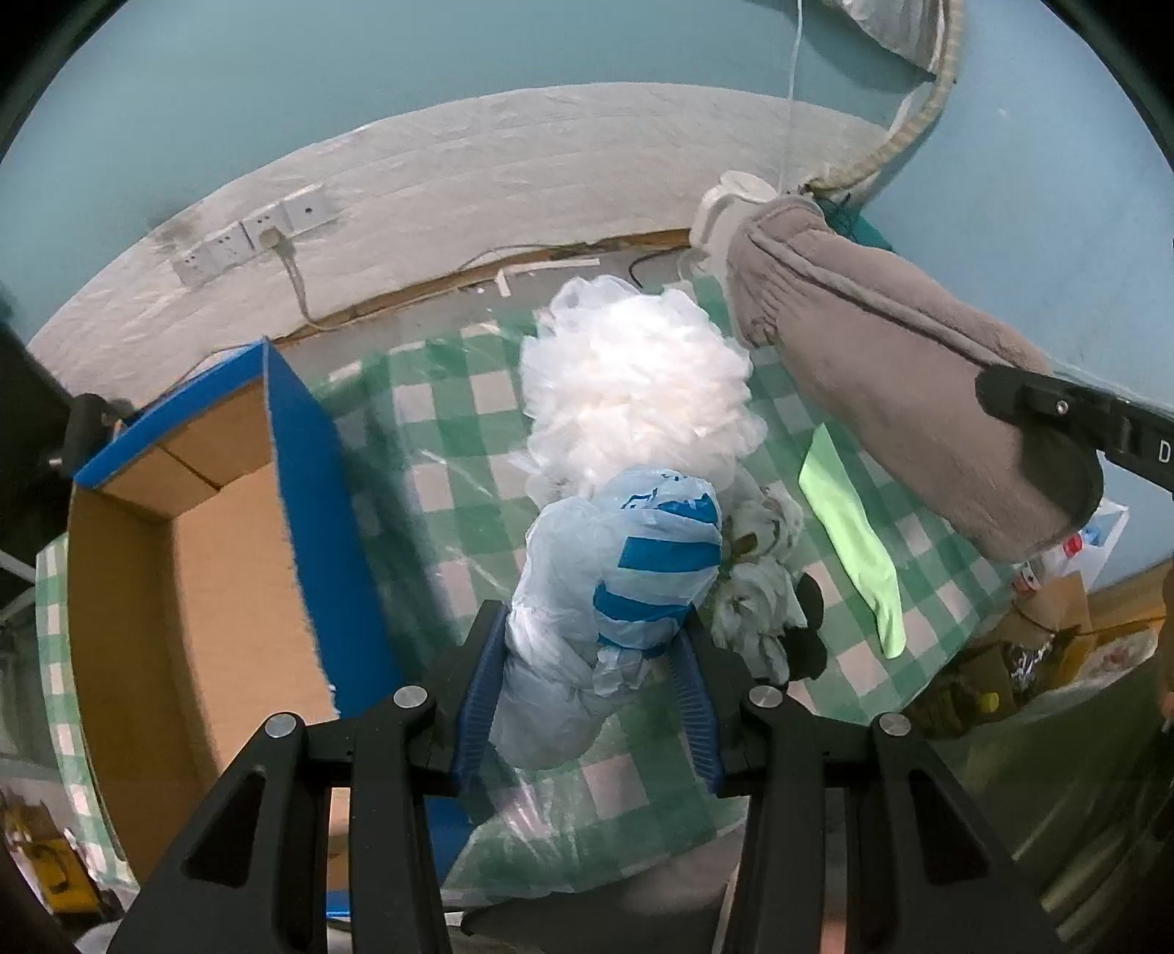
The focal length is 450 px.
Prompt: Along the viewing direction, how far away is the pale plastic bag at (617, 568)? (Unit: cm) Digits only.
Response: 10.0

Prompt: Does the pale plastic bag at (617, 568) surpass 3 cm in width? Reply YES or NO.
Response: YES

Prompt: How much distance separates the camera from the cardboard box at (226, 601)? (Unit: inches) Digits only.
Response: 10.1

